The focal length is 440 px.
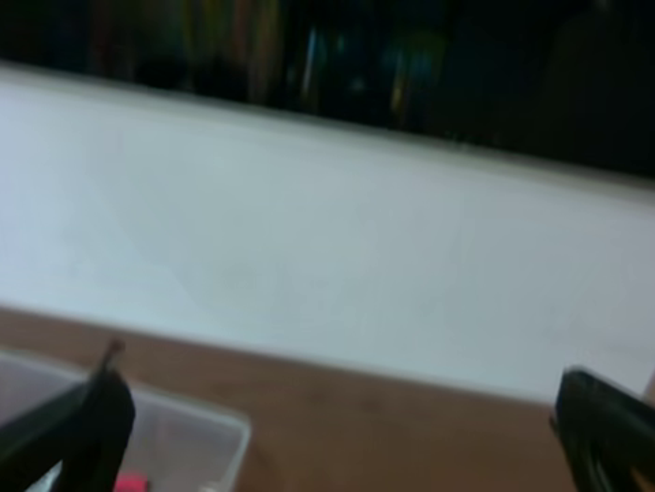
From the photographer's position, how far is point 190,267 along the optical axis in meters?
0.70

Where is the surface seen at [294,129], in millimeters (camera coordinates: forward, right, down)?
(620, -46, -163)

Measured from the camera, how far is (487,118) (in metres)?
0.62

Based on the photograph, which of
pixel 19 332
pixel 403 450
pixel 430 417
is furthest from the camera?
pixel 19 332

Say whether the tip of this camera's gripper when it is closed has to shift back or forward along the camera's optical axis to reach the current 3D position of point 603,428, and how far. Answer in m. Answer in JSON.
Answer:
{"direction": "back", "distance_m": 0.018}

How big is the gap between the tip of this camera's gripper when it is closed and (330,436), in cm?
54.4

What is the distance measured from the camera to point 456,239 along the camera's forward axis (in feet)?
2.15

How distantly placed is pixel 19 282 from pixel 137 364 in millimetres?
259

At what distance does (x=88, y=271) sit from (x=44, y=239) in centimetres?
8.1

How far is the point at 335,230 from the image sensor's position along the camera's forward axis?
66.3 cm

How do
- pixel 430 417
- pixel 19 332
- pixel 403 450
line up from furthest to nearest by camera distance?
1. pixel 19 332
2. pixel 430 417
3. pixel 403 450

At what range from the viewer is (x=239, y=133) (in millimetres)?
627

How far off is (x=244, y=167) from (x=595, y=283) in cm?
55.5

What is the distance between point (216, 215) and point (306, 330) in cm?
23.2

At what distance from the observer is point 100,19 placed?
0.61 m

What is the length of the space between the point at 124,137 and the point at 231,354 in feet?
1.22

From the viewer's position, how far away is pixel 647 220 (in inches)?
24.55

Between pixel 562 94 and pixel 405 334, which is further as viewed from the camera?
pixel 405 334

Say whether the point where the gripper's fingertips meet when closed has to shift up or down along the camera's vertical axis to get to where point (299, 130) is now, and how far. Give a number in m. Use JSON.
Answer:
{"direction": "up", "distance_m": 0.196}

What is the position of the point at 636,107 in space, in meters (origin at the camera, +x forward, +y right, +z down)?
(0.597, 0.429, -0.193)

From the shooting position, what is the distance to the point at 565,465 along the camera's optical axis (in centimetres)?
60.1

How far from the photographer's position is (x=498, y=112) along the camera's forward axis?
2.008ft

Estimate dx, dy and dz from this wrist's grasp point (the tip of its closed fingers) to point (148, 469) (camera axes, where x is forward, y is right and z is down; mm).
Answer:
(408, -205, 217)

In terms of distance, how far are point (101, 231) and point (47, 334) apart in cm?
18.5

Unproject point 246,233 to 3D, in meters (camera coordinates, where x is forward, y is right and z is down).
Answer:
(0.675, -0.122, -0.020)

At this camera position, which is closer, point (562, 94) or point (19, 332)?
point (562, 94)

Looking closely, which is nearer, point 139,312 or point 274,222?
point 274,222
